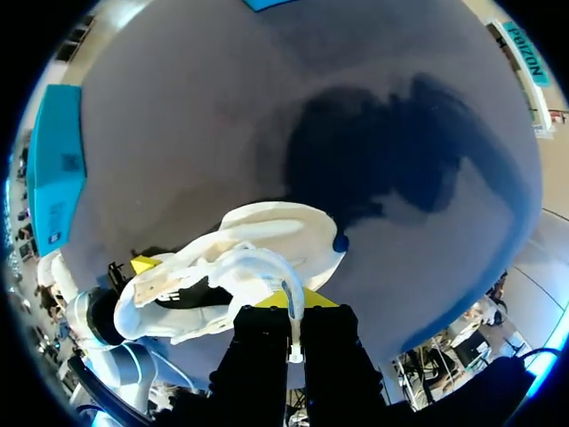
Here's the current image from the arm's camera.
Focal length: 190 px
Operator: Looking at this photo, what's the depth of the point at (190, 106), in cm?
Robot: I'd estimate 16.2 cm.
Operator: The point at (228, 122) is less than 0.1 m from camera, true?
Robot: No
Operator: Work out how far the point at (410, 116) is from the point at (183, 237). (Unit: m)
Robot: I get 0.312 m.
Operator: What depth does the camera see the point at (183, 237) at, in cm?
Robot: The point at (183, 237) sits about 20.5 cm away.
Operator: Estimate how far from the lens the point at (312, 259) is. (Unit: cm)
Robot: Around 14.0 cm.
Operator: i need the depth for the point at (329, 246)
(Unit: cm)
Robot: 14.1 cm or so.
